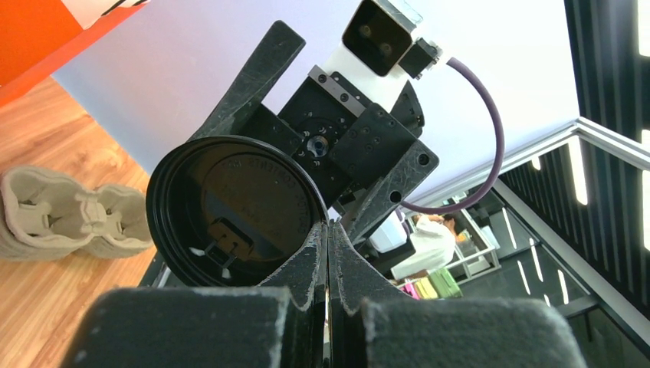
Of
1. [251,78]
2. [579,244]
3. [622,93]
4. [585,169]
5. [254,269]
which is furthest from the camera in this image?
[579,244]

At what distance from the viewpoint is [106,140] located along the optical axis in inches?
25.54

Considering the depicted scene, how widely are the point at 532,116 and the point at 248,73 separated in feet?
2.613

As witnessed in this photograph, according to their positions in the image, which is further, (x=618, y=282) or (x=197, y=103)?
(x=618, y=282)

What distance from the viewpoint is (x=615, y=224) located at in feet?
10.091

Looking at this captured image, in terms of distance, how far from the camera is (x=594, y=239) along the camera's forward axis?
3437 mm

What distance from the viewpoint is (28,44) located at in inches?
12.46

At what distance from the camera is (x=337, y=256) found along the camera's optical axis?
10.0cm

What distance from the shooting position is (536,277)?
12.920 feet

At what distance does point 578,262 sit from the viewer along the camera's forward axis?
3.706 meters

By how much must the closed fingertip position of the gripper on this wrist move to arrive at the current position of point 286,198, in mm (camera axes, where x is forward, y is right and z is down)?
(10, -20, -12)

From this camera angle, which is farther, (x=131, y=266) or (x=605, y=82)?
(x=605, y=82)

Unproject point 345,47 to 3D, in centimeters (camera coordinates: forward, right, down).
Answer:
(23.5, 1.0, -9.9)

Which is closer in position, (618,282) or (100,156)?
(100,156)

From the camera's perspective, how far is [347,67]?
237mm

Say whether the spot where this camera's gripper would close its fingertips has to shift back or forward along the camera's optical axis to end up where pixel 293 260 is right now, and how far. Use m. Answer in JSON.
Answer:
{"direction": "back", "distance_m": 0.056}

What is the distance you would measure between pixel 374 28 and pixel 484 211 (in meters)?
4.818

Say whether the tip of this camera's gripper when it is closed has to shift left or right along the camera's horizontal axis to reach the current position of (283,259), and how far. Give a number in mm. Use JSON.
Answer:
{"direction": "left", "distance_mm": 23}

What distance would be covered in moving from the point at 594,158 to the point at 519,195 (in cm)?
158.1

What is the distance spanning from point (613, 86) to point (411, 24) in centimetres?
299.3

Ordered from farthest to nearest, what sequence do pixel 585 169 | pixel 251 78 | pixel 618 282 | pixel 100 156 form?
1. pixel 618 282
2. pixel 585 169
3. pixel 100 156
4. pixel 251 78

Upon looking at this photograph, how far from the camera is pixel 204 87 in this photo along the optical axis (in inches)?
27.44

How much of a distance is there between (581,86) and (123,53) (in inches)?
124.81

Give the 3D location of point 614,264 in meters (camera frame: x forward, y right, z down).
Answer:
(3.303, 2.858, 0.785)

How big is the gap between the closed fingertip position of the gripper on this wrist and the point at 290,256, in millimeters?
33

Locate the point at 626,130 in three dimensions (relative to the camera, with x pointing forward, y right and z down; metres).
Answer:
(2.405, 2.170, -0.414)

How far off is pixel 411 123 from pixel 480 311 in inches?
11.16
